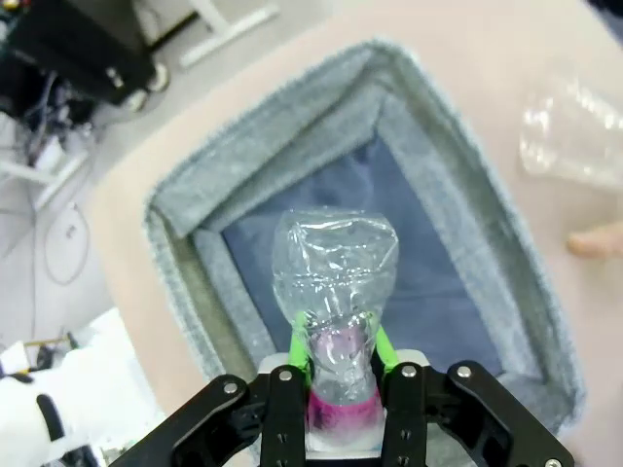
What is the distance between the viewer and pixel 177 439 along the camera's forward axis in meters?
0.081

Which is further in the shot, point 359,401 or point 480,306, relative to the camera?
point 480,306

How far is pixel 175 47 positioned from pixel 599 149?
66.22 inches

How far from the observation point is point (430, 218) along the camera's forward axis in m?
0.261

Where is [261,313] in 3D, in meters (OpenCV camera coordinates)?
(-0.039, 0.060, 0.289)

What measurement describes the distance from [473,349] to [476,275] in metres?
0.057

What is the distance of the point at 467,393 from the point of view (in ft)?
0.296

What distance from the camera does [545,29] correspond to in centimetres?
25.0

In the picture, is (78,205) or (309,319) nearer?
(309,319)

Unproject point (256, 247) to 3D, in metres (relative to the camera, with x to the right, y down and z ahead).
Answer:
(-0.043, 0.005, 0.294)

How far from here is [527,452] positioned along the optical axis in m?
0.064

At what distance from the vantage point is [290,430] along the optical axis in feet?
0.274

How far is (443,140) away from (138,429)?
1.752 feet

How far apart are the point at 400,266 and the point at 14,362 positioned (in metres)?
1.117

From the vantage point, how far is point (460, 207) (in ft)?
0.808

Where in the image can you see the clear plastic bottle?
(333, 257)

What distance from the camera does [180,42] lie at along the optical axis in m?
1.411

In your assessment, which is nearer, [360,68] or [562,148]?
[360,68]
